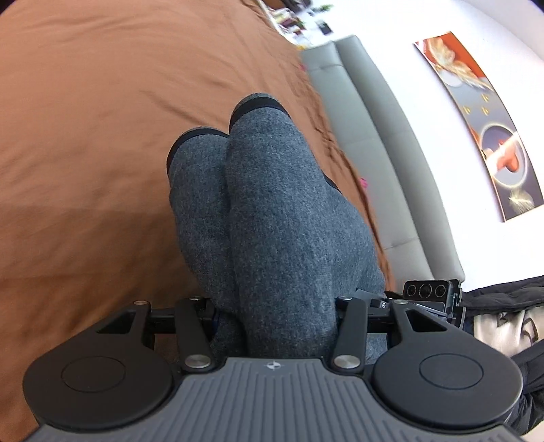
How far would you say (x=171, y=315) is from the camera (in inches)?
3.40

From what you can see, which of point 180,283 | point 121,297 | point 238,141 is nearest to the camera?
point 238,141

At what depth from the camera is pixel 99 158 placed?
0.648 feet

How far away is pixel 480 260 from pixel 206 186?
1611mm

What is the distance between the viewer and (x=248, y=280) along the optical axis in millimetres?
94

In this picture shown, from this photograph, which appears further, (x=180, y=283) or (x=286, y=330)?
(x=180, y=283)

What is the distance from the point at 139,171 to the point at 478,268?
5.383 feet

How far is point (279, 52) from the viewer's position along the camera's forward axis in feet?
3.342

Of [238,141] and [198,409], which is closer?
[198,409]

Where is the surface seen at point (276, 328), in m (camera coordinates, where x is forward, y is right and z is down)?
(0.085, -0.001, 0.038)

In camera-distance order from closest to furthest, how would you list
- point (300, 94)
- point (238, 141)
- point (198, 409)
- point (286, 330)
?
point (198, 409), point (286, 330), point (238, 141), point (300, 94)

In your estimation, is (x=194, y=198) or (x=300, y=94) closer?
(x=194, y=198)

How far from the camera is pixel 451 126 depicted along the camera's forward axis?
1224mm

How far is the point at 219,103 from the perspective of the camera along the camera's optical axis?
16.35 inches

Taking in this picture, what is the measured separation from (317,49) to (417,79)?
762mm

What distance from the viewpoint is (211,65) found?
424 mm

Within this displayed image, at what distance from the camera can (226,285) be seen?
104mm

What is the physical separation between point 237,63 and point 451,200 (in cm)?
134.7

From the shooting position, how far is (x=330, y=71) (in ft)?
4.803

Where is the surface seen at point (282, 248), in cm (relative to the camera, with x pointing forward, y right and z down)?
(9.2, 0.2, 0.9)

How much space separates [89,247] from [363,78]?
5.786 ft

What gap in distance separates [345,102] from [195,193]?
61.58 inches

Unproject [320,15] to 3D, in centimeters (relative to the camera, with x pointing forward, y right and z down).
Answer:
(172.4, 39.7, -197.9)
